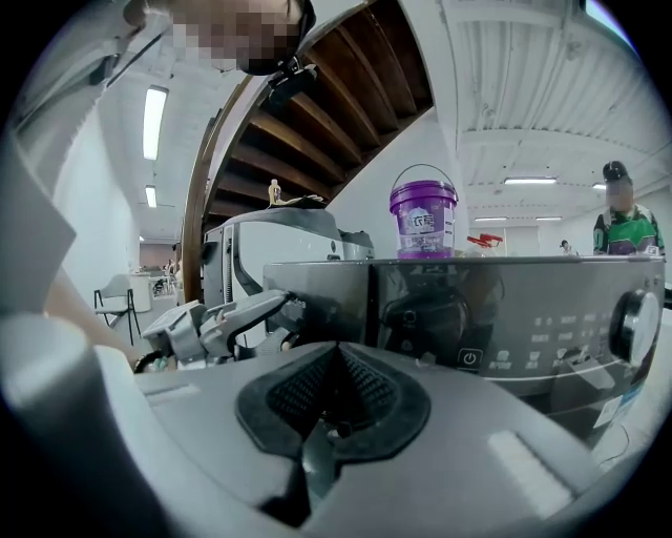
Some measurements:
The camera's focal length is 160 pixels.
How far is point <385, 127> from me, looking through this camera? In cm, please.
It's about 131.5 cm away.

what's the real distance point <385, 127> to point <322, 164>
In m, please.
0.803 m

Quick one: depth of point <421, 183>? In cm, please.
The depth is 29.4 cm.

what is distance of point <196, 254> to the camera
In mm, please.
1067 mm.

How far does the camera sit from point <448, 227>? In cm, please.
Looks like 29.3 cm.

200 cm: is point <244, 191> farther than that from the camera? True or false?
False

